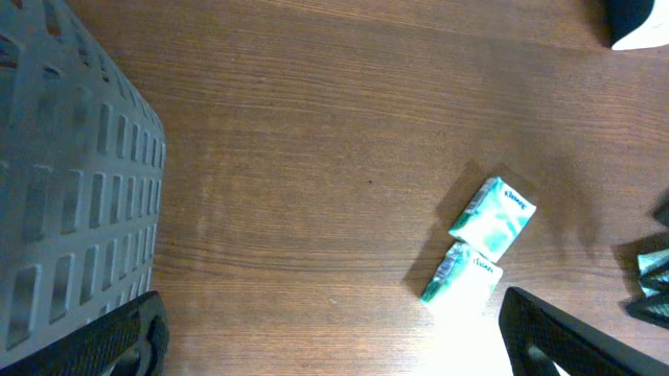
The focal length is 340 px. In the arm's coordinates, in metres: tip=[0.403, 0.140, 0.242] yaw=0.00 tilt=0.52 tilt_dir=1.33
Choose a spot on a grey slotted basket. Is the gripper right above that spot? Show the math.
Grey slotted basket: at (82, 136)
Where the gripper would land: (301, 233)
Gap right in the picture ≈ -0.104 m
Gap up in the picture ≈ 0.059 m
Picture right, in the arm's axes = (cos(yaw), sin(yaw)) = (cos(0.00), sin(0.00)) = (1.000, 0.000)
Picture up, in the arm's axes = (-sin(yaw), cos(yaw)) = (0.000, 1.000)
Move = gap right × picture right + gap up × picture up = -0.104 × (1.000, 0.000) + 0.059 × (0.000, 1.000) = (-0.104, 0.059) m
New position = tip + move = (0.403, 0.140) + (-0.104, 0.059) = (0.299, 0.199) m
Length of the move = √((-0.104)² + 0.059²) = 0.120 m
Lined up (within 0.02 m)? 0.120 ≥ 0.02, so no
